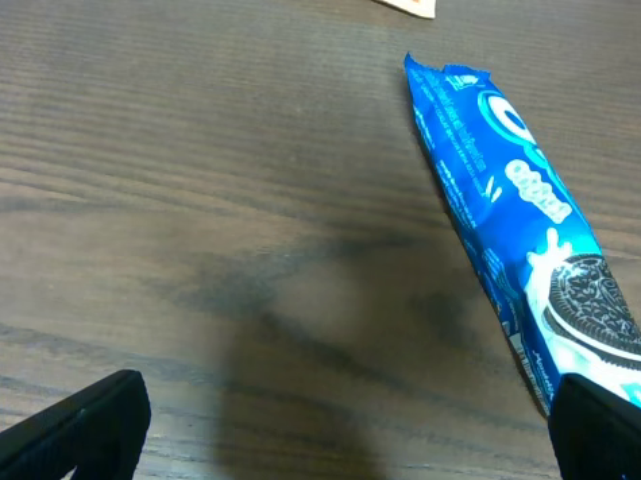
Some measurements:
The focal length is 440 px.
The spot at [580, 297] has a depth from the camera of 6.0in.
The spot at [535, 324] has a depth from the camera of 6.2in.
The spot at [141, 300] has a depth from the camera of 7.8in.
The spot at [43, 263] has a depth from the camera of 8.1in.
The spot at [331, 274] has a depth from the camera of 7.9in.
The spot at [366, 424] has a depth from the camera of 7.0in.
